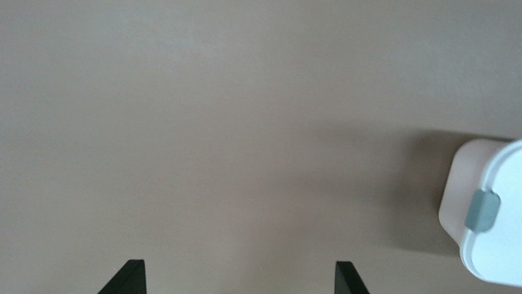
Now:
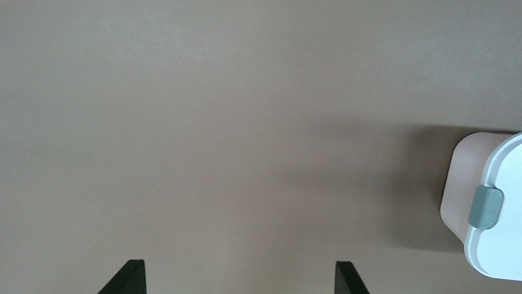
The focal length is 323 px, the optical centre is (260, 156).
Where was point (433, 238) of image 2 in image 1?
[430, 241]
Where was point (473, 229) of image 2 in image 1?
[469, 232]
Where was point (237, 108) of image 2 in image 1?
[244, 105]
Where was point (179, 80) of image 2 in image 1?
[190, 75]
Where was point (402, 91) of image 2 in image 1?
[406, 95]
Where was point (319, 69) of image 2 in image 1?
[326, 70]
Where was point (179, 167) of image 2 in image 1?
[185, 160]
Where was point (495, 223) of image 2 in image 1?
[491, 227]
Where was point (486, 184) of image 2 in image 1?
[484, 188]
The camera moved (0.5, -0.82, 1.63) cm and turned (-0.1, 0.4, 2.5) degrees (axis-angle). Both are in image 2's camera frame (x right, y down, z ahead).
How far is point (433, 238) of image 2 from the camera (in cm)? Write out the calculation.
In image 1: (430, 241)
Lens distortion: small
Corrected for the turn = (430, 241) rotated by (0.1, -0.4, -2.5) degrees = (431, 233)
Disparity in y = 233 - 238 = -5 px, too small to triangulate
Estimated depth ≈ 66.1 cm
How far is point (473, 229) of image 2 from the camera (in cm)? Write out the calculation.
In image 1: (469, 232)
Lens distortion: small
Corrected for the turn = (469, 232) rotated by (0.1, -0.4, -2.5) degrees = (469, 222)
Disparity in y = 222 - 229 = -7 px, too small to triangulate
Estimated depth ≈ 49.0 cm
